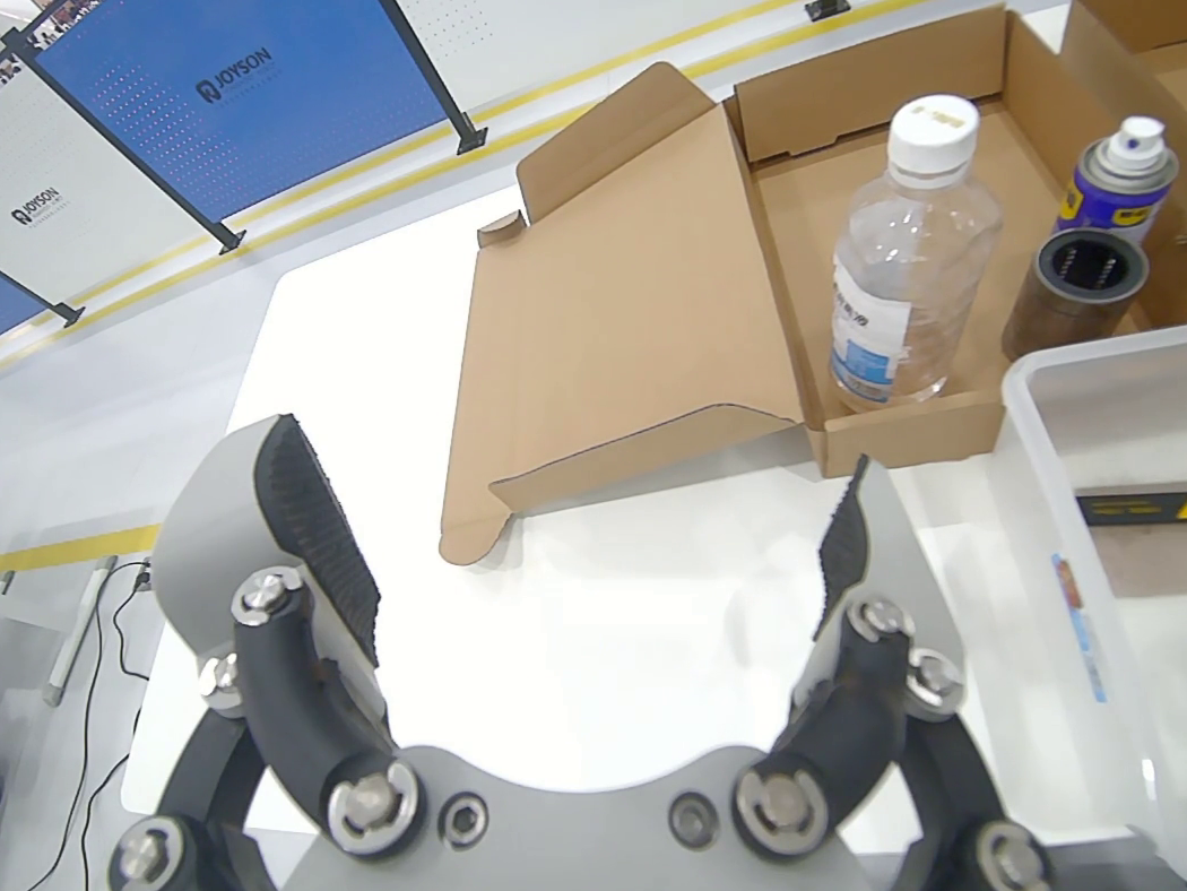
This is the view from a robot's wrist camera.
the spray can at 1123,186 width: 4.5 centimetres
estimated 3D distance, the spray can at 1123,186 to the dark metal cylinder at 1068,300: 6.3 centimetres
